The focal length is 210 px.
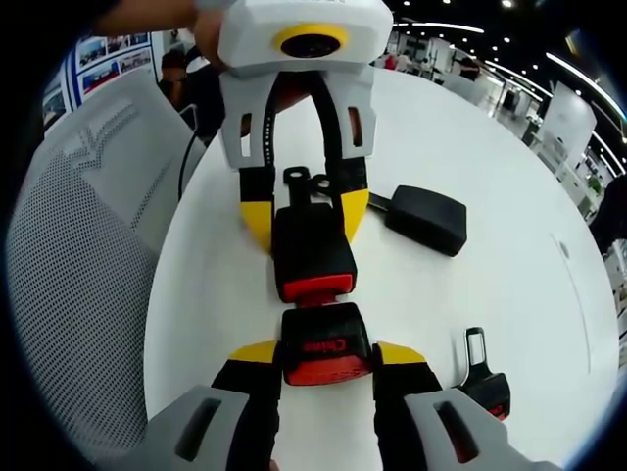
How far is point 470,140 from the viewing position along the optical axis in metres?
0.36

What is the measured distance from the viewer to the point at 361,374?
99 millimetres

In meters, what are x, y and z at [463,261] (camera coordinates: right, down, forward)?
(0.144, 0.018, 0.171)

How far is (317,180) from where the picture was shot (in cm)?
21.5

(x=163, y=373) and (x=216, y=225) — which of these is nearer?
(x=163, y=373)

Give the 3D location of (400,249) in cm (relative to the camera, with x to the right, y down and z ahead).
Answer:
(7.3, 0.6, 17.7)

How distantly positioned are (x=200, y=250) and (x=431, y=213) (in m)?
0.21

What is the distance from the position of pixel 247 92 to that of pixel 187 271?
0.15 meters

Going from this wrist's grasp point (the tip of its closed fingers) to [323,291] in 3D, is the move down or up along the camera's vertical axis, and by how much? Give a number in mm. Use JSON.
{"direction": "up", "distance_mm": 30}

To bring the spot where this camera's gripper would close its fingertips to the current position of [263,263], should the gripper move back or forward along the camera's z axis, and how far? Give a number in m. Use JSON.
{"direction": "forward", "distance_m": 0.040}

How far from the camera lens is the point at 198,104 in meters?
1.14

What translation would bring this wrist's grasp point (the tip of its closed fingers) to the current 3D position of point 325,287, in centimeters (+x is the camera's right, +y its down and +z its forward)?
(0.0, -3.3, 0.6)

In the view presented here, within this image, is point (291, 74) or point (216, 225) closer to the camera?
point (291, 74)

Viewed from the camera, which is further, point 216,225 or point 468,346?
point 216,225

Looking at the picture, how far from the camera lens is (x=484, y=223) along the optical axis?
20.3cm

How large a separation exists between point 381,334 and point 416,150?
0.934ft

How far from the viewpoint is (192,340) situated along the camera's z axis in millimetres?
124

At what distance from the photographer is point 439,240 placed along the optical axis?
16.7 cm

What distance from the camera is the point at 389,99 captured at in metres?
0.46

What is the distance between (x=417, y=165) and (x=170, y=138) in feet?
1.15

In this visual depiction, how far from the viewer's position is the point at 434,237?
6.60 inches

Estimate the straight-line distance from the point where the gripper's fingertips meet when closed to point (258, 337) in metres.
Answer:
0.05

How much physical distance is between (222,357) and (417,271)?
170mm

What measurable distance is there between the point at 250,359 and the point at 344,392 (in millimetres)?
73

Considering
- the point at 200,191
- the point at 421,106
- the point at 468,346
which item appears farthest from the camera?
the point at 421,106

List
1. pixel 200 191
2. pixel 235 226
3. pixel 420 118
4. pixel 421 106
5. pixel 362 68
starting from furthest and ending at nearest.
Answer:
pixel 421 106
pixel 420 118
pixel 200 191
pixel 235 226
pixel 362 68

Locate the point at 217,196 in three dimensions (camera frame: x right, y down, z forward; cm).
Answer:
(-11.4, -5.2, 20.9)
